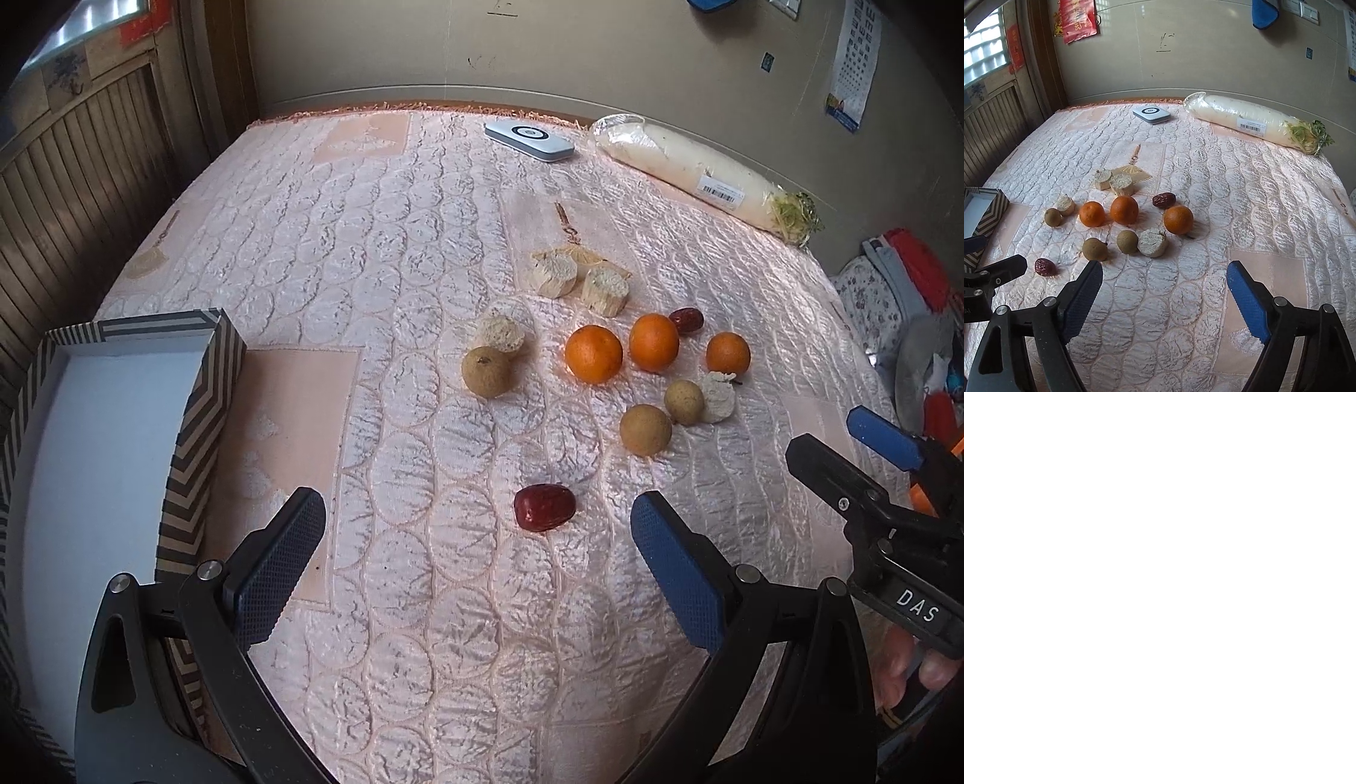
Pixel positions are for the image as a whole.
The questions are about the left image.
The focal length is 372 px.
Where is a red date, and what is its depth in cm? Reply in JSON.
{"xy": [543, 507], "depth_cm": 15.1}
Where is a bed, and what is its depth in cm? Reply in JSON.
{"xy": [422, 254], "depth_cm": 24.2}
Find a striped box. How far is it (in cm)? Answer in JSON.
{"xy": [205, 387], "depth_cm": 14.6}
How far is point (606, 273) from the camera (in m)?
0.228
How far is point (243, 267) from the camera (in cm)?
22.8
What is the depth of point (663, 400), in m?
0.204
